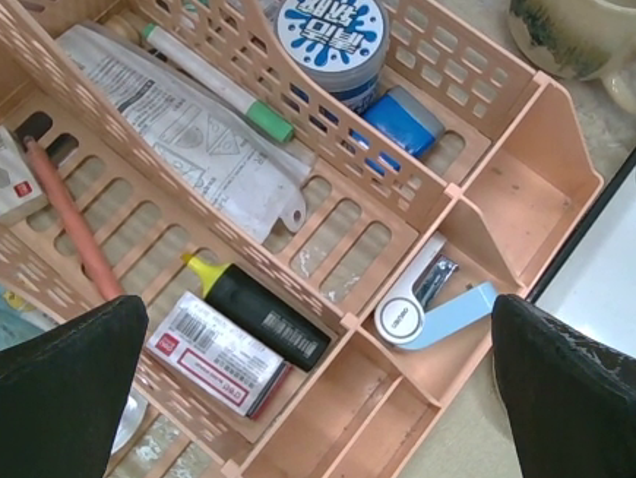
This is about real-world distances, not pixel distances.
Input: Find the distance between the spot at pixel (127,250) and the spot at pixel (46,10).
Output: 15.0 cm
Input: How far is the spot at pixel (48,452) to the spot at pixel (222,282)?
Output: 22.5 cm
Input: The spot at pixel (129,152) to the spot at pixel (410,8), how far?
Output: 17.7 cm
